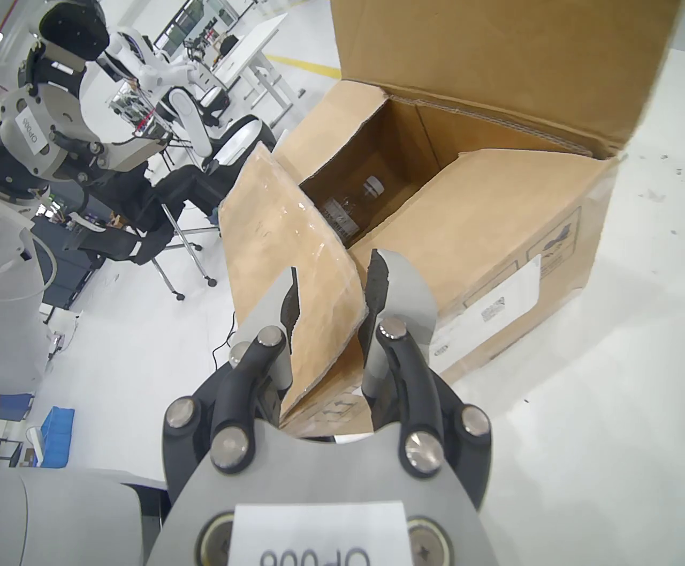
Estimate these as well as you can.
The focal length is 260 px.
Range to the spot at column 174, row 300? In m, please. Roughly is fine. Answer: 2.2 m
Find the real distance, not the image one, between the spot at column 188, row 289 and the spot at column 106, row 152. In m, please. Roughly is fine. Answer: 2.2 m
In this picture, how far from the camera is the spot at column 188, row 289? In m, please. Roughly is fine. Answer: 2.1 m
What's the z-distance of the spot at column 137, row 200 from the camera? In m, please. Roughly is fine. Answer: 1.6 m
